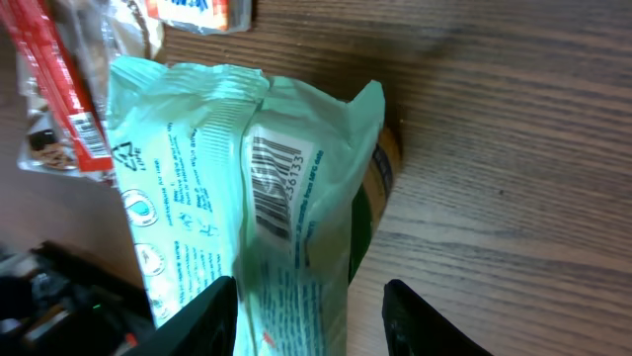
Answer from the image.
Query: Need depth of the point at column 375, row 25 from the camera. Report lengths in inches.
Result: 5.8 inches
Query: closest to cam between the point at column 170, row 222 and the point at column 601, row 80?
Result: the point at column 170, row 222
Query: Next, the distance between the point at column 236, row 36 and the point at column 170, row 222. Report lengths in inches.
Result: 4.9 inches
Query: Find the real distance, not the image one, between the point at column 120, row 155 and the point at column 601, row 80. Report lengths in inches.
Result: 6.8 inches
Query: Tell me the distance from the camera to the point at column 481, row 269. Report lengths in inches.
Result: 7.1 inches
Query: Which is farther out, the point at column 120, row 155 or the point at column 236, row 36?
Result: the point at column 236, row 36
